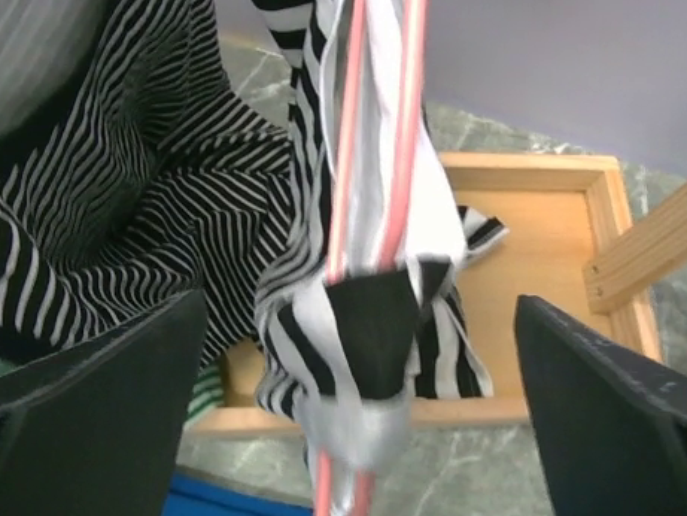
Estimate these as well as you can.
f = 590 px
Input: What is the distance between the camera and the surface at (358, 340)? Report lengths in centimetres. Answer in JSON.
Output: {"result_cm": 12.4}
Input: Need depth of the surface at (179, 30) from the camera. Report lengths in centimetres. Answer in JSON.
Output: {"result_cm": 37.9}
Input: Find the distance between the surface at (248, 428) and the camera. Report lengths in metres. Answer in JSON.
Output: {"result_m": 0.440}
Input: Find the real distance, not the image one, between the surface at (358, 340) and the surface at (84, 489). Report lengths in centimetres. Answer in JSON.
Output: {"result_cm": 5.6}
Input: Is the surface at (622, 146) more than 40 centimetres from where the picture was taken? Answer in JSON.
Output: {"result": true}
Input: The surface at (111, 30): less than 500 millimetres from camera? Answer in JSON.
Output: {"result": true}
